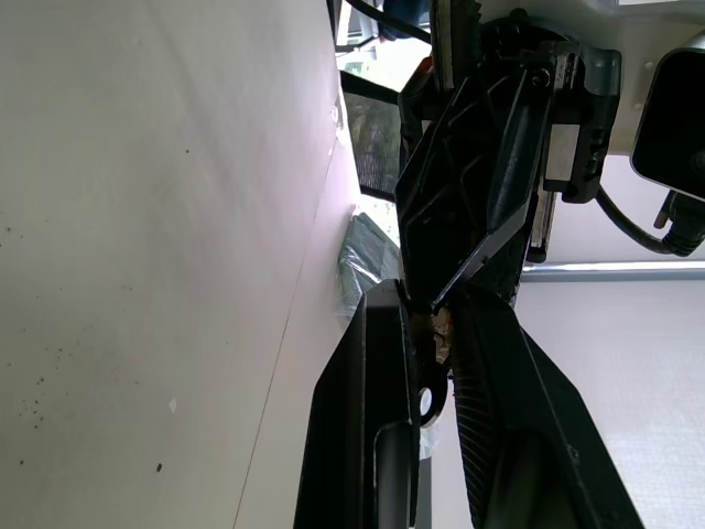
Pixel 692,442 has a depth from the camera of 25.2 inches.
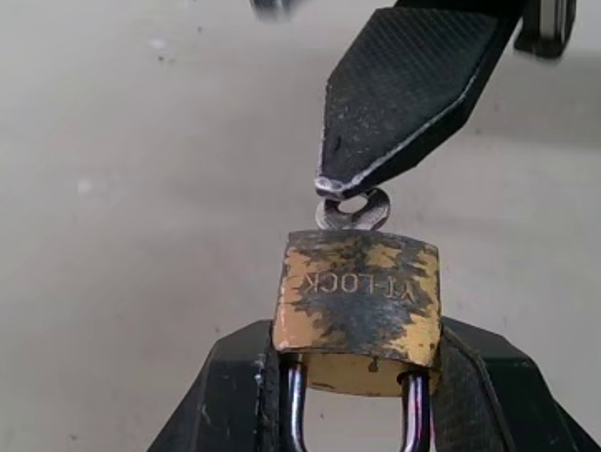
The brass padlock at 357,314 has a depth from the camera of 3.5 inches.
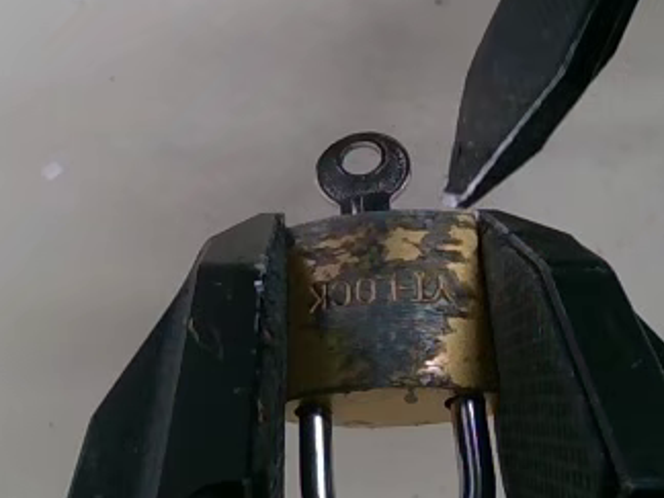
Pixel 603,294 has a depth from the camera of 3.0 inches.
